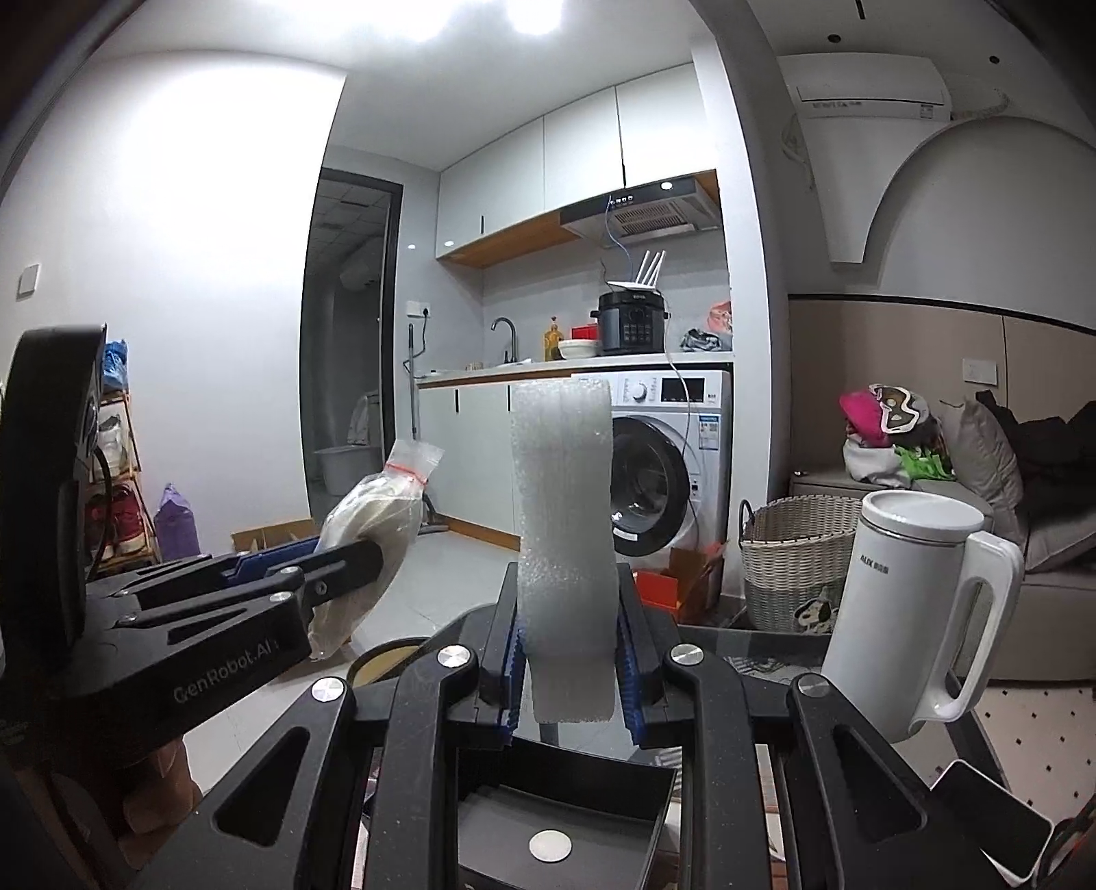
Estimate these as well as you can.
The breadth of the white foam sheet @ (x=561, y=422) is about 2 centimetres.
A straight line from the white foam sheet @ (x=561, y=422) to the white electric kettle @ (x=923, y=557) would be 32 centimetres long.
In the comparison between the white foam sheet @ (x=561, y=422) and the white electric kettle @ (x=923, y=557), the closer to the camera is the white foam sheet.
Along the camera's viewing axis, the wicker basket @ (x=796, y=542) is 93 centimetres out.
